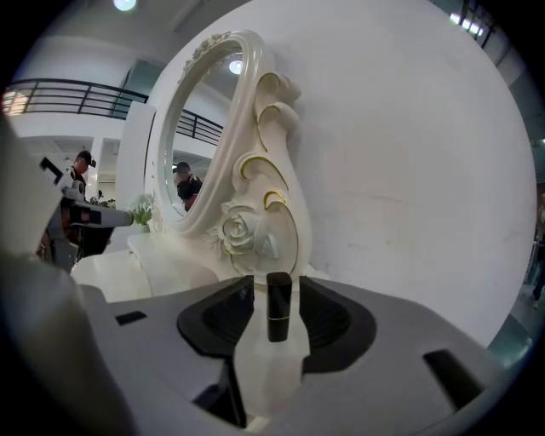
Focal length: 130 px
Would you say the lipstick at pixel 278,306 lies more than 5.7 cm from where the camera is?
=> yes
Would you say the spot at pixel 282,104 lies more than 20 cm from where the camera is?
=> no
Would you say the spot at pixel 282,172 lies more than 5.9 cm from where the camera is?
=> yes
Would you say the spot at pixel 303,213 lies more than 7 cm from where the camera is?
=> yes
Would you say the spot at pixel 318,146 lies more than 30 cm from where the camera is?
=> no
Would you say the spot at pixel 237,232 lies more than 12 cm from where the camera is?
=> yes
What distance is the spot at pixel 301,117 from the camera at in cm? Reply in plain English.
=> Looking through the camera, the spot at pixel 301,117 is about 18.2 cm away.
